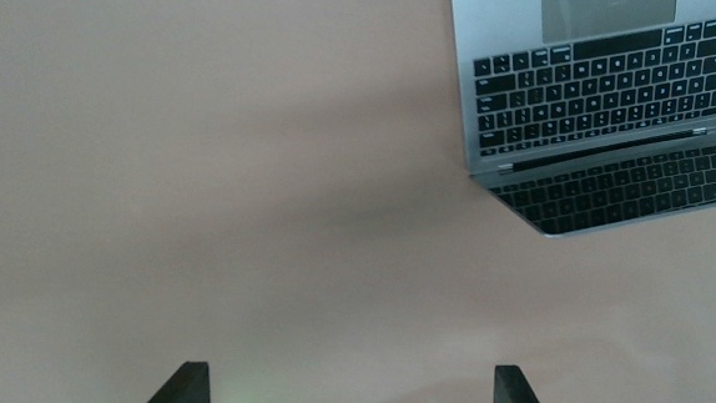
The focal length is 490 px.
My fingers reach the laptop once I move 22.3 cm to the right, 18.0 cm up and 32.7 cm forward.
